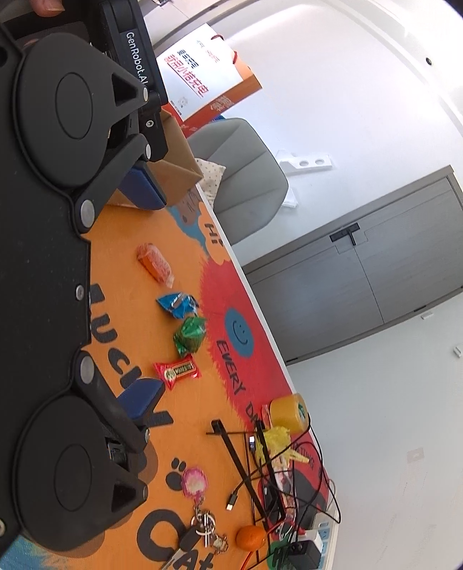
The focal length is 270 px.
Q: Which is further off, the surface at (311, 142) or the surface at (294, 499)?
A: the surface at (311, 142)
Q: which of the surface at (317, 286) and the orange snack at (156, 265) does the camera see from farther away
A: the surface at (317, 286)
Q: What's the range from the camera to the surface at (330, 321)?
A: 187.1 cm
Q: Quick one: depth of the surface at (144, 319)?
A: 30.5 cm
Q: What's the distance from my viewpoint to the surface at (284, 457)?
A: 37.2 cm
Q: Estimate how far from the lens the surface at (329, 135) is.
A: 162.5 cm
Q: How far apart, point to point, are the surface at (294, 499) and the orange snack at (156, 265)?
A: 43.5 cm
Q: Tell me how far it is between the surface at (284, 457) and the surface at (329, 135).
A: 201.9 cm
